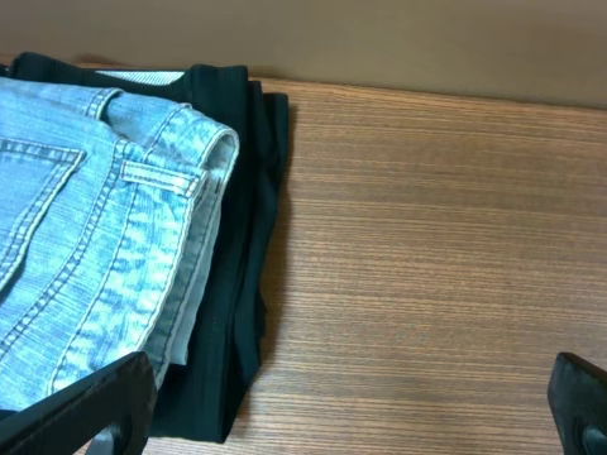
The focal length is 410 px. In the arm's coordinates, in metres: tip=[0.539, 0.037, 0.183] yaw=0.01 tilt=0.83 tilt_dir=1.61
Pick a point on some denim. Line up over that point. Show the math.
Denim: pixel (91, 168)
Spot straight below the gripper: (361, 382)
Error right in the image ≈ -0.172 m
Error up in the image ≈ 0.126 m
Image right, in the arm's axes = (cos(yaw), sin(yaw)) = (cos(0.01), sin(0.01)) = (1.000, 0.010)
Image up, in the arm's axes = (-sin(yaw), cos(yaw)) = (-0.010, 1.000)
Move = error right × image right + error up × image up = -0.172 × (1.000, 0.010) + 0.126 × (-0.010, 1.000) = (-0.173, 0.124) m
New position = tip + move = (0.539, 0.037) + (-0.173, 0.124) = (0.366, 0.161) m
Distance to move = √((-0.173)² + 0.124²) = 0.213 m
Lined up before moving (within 0.02 m)? 0.213 ≥ 0.02, so no
